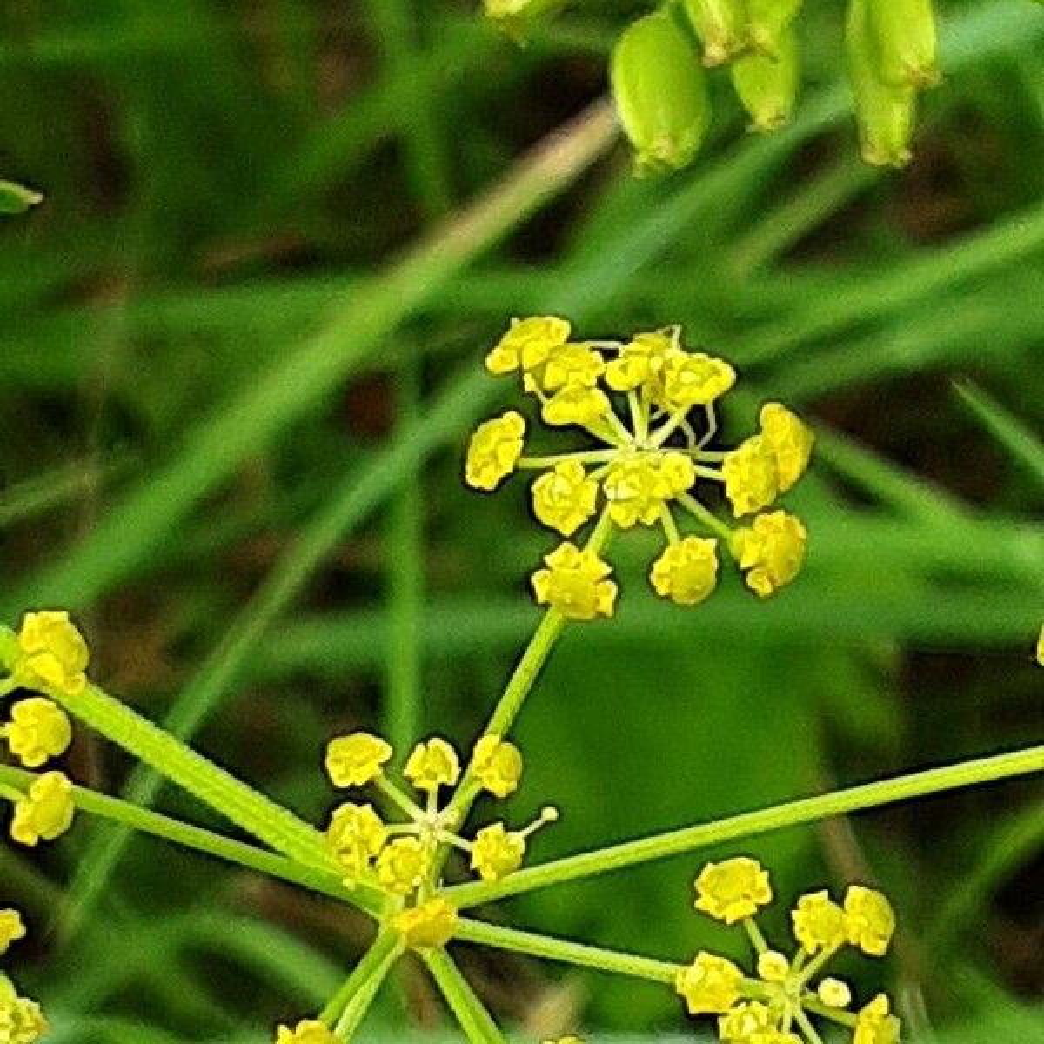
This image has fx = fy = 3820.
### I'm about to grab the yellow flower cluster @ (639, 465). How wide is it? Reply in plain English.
A gripper closing on the yellow flower cluster @ (639, 465) needs an opening of about 14 mm.

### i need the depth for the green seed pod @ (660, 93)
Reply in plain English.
The green seed pod @ (660, 93) appears at a camera distance of 156 mm.

